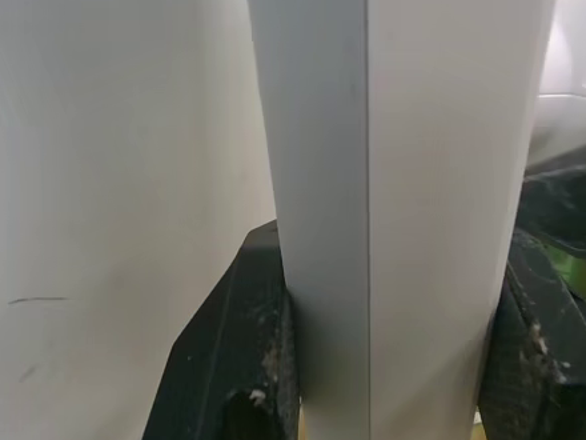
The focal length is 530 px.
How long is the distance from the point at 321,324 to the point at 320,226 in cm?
1.5

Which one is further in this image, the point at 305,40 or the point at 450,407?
the point at 450,407

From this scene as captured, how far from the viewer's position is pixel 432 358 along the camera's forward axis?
6.9cm

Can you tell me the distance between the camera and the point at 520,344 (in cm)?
6.1

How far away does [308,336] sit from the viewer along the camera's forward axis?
0.072m

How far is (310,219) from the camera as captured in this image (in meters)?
0.061

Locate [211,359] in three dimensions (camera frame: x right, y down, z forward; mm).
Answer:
(-9, 15, 61)

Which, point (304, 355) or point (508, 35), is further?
point (304, 355)

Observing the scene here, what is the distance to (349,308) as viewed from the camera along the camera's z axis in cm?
6.6

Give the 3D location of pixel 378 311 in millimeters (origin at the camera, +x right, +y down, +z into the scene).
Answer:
(11, 11, 65)

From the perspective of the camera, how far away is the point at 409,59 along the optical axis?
0.168 ft

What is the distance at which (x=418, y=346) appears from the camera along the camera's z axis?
0.221 ft

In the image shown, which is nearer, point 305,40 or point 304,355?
point 305,40

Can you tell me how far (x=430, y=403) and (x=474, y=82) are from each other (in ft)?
0.150

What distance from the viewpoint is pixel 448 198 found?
5.7 cm

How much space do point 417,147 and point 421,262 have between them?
14mm

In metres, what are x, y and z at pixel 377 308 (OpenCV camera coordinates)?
(0.010, 0.011, 0.064)

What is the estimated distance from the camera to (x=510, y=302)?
2.56 inches

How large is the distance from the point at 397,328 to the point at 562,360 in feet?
0.063

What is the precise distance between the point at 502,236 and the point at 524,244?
0.054 feet

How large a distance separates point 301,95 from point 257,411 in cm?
3.4
